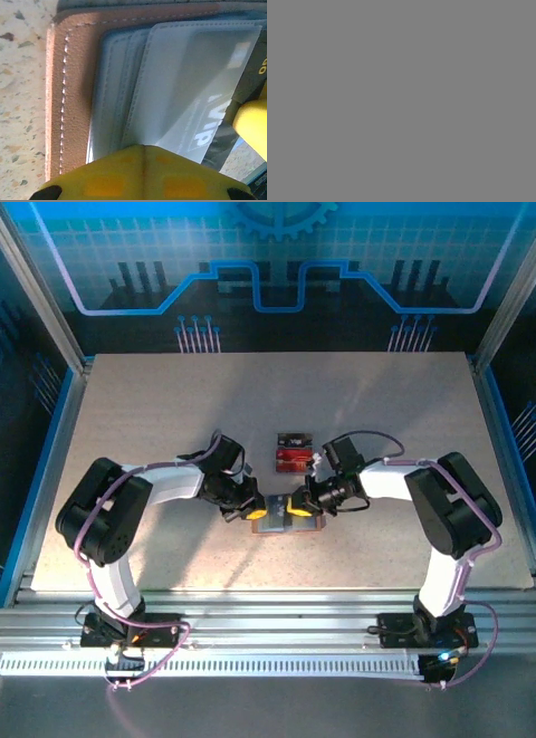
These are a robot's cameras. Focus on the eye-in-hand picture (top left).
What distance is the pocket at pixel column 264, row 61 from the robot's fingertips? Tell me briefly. My estimate: 6.6cm.
